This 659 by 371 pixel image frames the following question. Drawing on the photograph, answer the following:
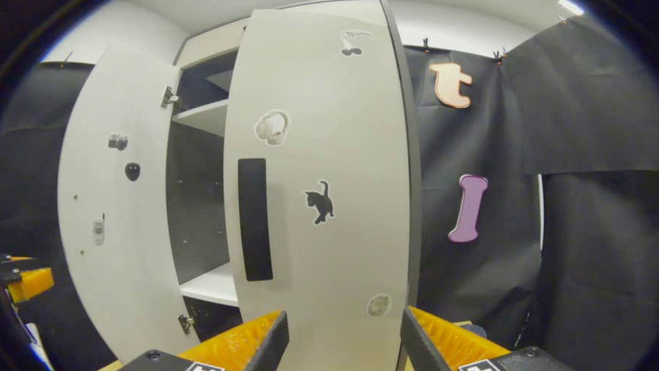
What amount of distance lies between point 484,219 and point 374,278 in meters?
0.774

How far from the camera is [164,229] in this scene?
0.424 m

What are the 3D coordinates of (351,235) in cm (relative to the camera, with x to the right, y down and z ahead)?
(3.0, 7.4, 30.9)

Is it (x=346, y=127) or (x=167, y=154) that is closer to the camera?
(x=346, y=127)

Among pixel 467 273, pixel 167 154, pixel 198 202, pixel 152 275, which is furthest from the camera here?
pixel 467 273

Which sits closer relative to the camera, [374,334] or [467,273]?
[374,334]

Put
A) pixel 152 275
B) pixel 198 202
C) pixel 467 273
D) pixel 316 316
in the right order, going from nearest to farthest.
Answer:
1. pixel 316 316
2. pixel 152 275
3. pixel 198 202
4. pixel 467 273

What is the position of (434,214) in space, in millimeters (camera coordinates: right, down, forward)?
(413, 118, 868)

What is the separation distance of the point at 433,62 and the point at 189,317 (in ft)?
4.654

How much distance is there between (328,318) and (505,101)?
1.216 metres

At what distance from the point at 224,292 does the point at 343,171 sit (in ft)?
1.319

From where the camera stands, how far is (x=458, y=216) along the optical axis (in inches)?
33.39

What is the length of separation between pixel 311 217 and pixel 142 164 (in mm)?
377

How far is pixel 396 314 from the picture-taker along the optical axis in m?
0.316

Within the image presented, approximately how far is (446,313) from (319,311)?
88.2 centimetres

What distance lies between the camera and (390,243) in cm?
31.9

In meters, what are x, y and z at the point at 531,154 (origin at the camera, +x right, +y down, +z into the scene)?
(0.848, -0.196, 0.742)

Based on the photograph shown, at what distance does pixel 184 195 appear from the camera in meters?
0.510

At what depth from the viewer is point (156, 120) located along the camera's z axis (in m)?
0.401

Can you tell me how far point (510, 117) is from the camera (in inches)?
32.69

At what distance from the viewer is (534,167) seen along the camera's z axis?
72.4cm

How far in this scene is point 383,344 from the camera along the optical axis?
0.308m

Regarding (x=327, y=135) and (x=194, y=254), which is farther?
(x=194, y=254)
